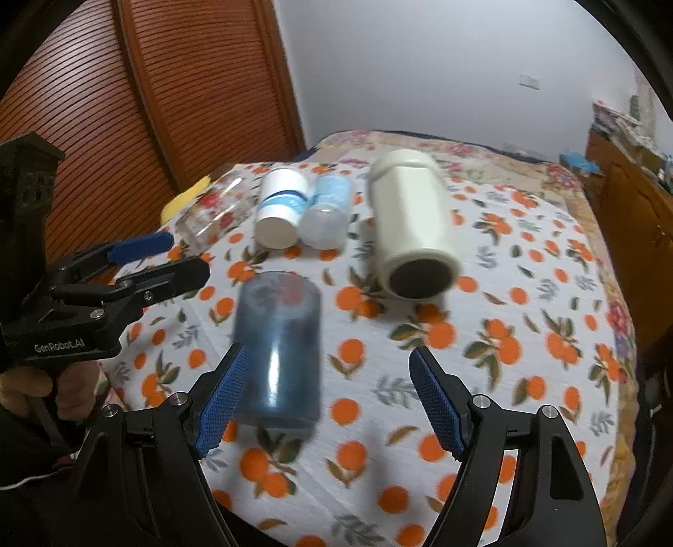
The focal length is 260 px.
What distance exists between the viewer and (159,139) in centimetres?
63.8

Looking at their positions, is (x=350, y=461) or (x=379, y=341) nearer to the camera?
(x=350, y=461)

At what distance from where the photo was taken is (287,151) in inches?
50.23

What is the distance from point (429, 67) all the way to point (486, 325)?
6.852 ft

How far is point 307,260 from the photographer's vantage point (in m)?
0.281

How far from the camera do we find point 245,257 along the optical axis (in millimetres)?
301

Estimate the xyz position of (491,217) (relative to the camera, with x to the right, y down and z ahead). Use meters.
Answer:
(0.213, -0.081, 0.287)

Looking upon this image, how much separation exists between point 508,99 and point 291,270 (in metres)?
2.142

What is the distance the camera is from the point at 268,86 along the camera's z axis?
995 mm

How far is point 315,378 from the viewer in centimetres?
15.5

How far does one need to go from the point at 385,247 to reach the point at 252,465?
195 millimetres

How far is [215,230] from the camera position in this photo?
32.3cm

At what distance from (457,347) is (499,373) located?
0.044 m

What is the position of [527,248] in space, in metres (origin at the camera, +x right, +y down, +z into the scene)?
(0.236, -0.036, 0.243)

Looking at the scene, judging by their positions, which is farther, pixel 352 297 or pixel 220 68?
pixel 220 68

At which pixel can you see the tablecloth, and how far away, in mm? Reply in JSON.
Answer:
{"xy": [504, 379], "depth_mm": 160}

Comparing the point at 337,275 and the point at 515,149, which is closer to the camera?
the point at 337,275

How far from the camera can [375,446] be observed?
15.0 centimetres
